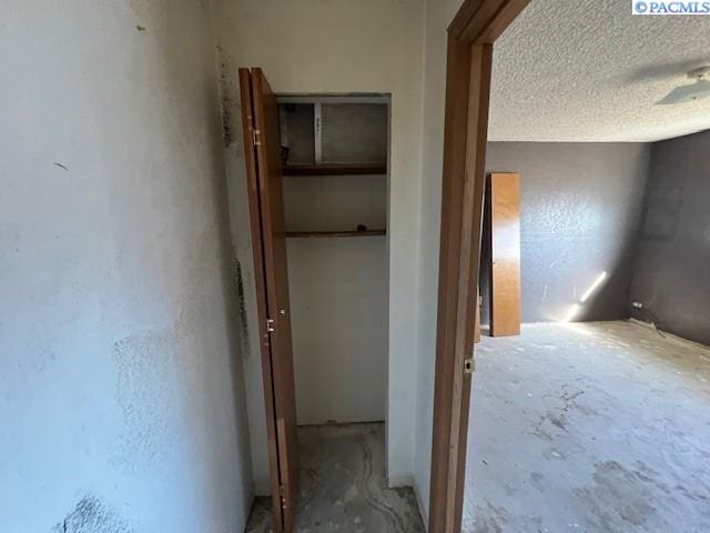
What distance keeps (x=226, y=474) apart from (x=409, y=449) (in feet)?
3.22

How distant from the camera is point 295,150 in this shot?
2.03 m

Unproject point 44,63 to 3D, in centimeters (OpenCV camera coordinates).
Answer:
(-54, -36, 57)

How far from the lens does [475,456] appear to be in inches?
83.4

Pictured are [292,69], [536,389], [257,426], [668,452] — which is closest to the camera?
[292,69]

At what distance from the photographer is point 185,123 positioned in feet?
3.75

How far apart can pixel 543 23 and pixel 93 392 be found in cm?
219

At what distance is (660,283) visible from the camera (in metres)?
4.21

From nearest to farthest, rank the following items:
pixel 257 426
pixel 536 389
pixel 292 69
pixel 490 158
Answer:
pixel 292 69 → pixel 257 426 → pixel 536 389 → pixel 490 158

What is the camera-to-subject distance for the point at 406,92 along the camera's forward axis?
152 cm

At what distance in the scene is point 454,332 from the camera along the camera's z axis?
48.8 inches

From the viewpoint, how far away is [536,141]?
4117 mm

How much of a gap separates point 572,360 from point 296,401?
9.79 feet

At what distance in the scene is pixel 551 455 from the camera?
6.97ft

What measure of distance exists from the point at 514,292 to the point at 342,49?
11.9 feet

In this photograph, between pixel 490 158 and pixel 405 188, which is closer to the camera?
pixel 405 188

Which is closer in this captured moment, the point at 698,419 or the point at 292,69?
the point at 292,69

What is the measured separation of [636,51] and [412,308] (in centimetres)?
191

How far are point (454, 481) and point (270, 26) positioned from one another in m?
2.11

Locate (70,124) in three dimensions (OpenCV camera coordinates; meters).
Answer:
(-0.55, -0.27, 0.63)

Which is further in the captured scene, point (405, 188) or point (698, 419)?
point (698, 419)

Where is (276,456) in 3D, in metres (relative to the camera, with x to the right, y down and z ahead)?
(-0.35, 0.86, 1.47)

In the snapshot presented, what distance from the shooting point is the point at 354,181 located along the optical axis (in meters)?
2.10
